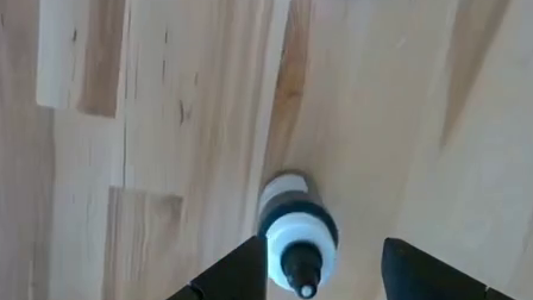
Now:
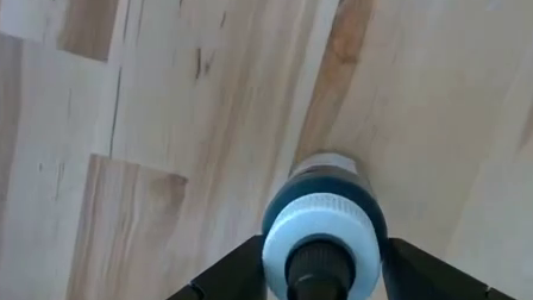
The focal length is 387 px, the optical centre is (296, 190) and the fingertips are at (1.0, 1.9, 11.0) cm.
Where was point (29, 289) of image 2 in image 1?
[74, 292]
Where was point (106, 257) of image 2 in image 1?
[128, 263]
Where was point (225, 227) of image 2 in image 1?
[215, 234]
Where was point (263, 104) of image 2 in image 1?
[233, 136]
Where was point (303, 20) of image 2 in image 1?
[256, 72]
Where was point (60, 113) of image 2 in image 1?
[84, 159]
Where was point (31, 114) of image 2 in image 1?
[64, 162]
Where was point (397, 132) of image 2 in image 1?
[339, 148]
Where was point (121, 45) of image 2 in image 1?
[124, 106]
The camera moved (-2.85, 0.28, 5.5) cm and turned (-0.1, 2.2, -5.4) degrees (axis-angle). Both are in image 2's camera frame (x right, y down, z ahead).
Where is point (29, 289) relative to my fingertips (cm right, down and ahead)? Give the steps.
Match in image 1: (74, 292)
Lens distortion: small
Without the rotation = (74, 292) rotated by (0.1, -2.2, 5.4) degrees = (45, 271)
Parallax in y = 271 - 289 = -18 px
Pixels from centre = 271 - 190 = 81 px
Depth = (focal length * move down - pixels from centre * move ahead) / parallax = (387 * 0.28 - 81 * 5.5) / (-18) = (108.36 - 445.5) / (-18) = -337.14 / (-18) = 18.7 cm
Right of the camera ≈ -13.1 cm
Down from the camera ≈ 4.9 cm
From the fingertips = (right, down, depth) - fingertips = (-13.1, 4.9, 18.7) - (1.0, 1.9, 11.0) = (-14.1, 3.0, 7.7) cm
Would closing now pinch that exact spot? no
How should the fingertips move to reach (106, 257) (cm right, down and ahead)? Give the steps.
Match in image 1: (128, 263)
Lens distortion: small
Without the rotation = (128, 263) rotated by (0.1, -2.2, 5.4) degrees = (104, 246)
Parallax in y = 246 - 257 = -11 px
Pixels from centre = 246 - 190 = 56 px
Depth = (focal length * move down - pixels from centre * move ahead) / parallax = (387 * 0.28 - 56 * 5.5) / (-11) = (108.36 - 308) / (-11) = -199.64 / (-11) = 18.1 cm
Right of the camera = (x - centre x) * depth / focal length = (106 - 296) * 18.1 / 387 = -8.9 cm
Down from the camera = (y - centre y) * depth / focal length = (257 - 190) * 18.1 / 387 = 3.1 cm
From the fingertips = (right, down, depth) - fingertips = (-8.9, 3.1, 18.1) - (1.0, 1.9, 11.0) = (-9.9, 1.2, 7.1) cm
Would closing now pinch that exact spot? no
